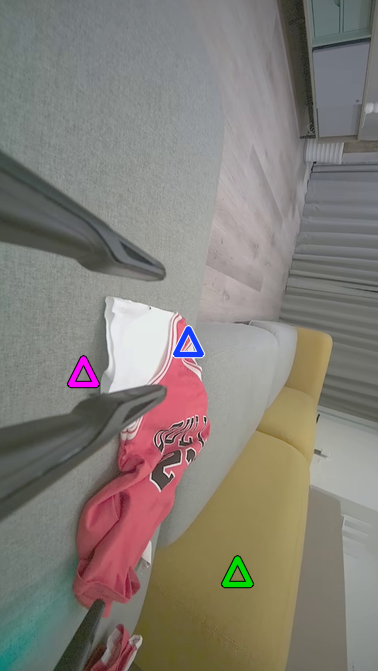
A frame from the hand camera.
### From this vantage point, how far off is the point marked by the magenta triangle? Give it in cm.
21.9 centimetres.

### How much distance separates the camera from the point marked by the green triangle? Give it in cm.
72.4 centimetres.

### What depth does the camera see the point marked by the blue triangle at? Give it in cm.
38.2 centimetres.

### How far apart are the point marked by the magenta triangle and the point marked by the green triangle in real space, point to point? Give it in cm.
82.9 centimetres.

